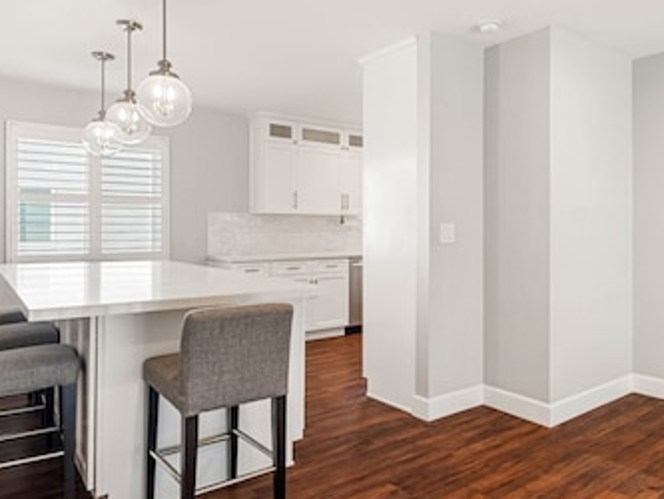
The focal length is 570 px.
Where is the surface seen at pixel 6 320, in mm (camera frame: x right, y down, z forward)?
(-1822, 416, 3668)

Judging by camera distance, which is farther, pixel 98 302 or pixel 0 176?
pixel 0 176

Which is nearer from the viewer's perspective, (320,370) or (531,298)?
(531,298)

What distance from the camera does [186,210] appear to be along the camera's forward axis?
5995mm

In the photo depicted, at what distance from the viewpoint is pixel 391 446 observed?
10.1 ft

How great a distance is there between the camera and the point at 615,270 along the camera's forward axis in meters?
3.65

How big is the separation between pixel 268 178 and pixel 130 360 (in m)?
3.83

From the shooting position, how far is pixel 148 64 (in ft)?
15.2

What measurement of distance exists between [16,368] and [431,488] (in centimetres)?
175

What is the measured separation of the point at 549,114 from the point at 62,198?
4218 millimetres

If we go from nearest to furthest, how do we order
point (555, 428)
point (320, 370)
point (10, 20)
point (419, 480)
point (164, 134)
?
point (419, 480) → point (555, 428) → point (10, 20) → point (320, 370) → point (164, 134)

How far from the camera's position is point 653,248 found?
362 centimetres

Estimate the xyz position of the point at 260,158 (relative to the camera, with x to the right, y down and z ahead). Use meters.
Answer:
(-0.68, -0.93, 6.11)

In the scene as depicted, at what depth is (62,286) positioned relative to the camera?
2.92m

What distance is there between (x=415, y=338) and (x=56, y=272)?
222cm

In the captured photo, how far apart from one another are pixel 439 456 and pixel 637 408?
154 centimetres

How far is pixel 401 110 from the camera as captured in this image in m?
3.69

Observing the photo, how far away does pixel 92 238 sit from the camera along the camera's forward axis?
556 centimetres

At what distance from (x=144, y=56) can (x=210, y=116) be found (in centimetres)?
167

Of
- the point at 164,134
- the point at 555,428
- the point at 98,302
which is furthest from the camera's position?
the point at 164,134

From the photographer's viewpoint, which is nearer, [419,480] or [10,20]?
[419,480]

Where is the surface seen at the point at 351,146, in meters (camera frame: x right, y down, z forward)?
(0.28, -1.17, 6.59)

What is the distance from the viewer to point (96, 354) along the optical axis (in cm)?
240
